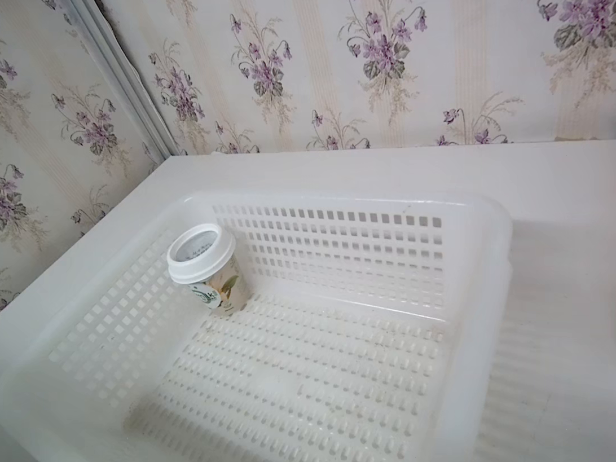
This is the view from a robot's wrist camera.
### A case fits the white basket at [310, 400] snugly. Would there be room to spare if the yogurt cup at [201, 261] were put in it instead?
yes

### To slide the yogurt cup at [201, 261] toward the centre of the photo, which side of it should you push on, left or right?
left

